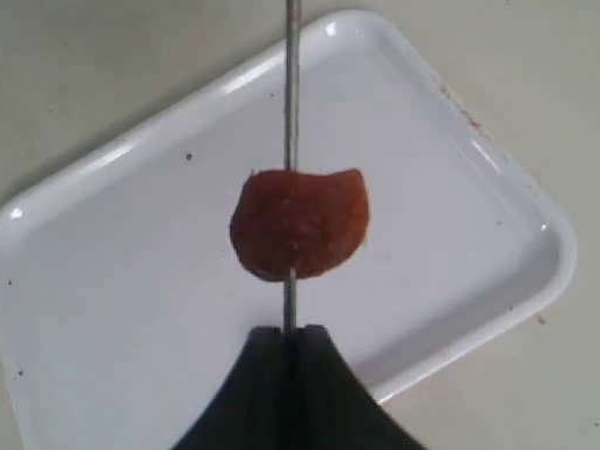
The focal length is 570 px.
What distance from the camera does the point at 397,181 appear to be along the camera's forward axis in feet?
0.932

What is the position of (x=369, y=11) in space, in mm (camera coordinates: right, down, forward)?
(40, -125, 332)

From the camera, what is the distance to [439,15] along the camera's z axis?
32.1 cm

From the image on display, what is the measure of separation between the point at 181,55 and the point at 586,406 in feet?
0.922

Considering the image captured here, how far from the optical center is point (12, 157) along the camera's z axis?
34.5cm

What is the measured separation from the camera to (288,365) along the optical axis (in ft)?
0.341

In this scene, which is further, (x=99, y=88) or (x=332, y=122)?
(x=99, y=88)

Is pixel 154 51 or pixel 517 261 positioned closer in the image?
pixel 517 261

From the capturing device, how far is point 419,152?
0.945 feet

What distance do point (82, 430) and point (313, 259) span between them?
211 millimetres

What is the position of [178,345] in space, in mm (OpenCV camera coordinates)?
(-58, 57, 274)

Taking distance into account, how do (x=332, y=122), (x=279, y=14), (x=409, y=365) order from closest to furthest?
(x=409, y=365) < (x=332, y=122) < (x=279, y=14)

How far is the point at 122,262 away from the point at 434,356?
6.40 inches

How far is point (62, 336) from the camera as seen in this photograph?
0.288m

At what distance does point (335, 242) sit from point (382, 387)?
0.150m

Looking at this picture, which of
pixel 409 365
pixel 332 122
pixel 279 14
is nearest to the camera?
pixel 409 365

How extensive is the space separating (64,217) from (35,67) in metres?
0.122

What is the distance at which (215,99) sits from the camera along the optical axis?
0.323 meters

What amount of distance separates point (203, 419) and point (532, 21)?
29.6 cm

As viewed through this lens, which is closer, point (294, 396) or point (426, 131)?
point (294, 396)

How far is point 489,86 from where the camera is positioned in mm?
297

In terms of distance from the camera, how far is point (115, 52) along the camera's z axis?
0.362 metres

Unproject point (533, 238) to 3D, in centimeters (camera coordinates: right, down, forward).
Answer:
(10.3, 0.6, 25.8)
